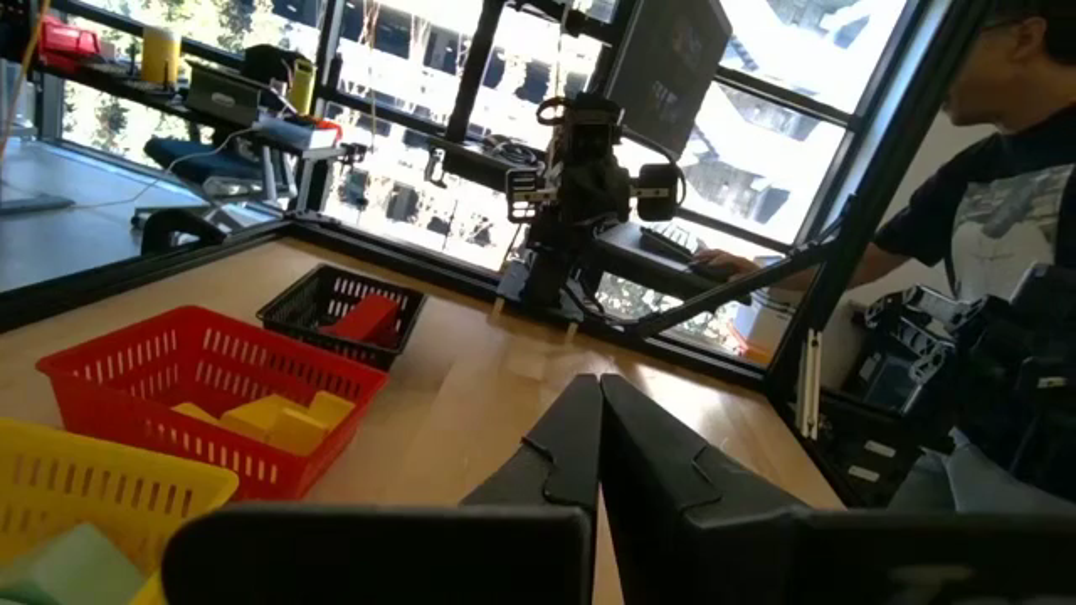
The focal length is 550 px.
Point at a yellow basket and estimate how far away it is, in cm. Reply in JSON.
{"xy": [76, 479], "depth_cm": 24.7}
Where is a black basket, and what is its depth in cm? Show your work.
Position in the image: (320, 299)
Edge pixels: (284, 292), (410, 334)
Span in the image = √((410 − 284)² + (334 − 292)²) = 133 px
True span ≈ 13.3 cm
Depth = focal length × true span / span in the image = 550 × 13.3 / 133 = 55.0 cm
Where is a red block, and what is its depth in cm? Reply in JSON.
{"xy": [367, 325], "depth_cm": 49.6}
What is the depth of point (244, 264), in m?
0.630
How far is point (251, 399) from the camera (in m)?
0.394
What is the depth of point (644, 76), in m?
1.073
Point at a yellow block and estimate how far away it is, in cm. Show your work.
Position in the image: (296, 434)
Edge pixels: (277, 424), (319, 445)
Span in the image = √((319 − 277)² + (445 − 424)²) = 47 px
True span ≈ 3.1 cm
Depth = focal length × true span / span in the image = 550 × 3.1 / 47 = 36.3 cm
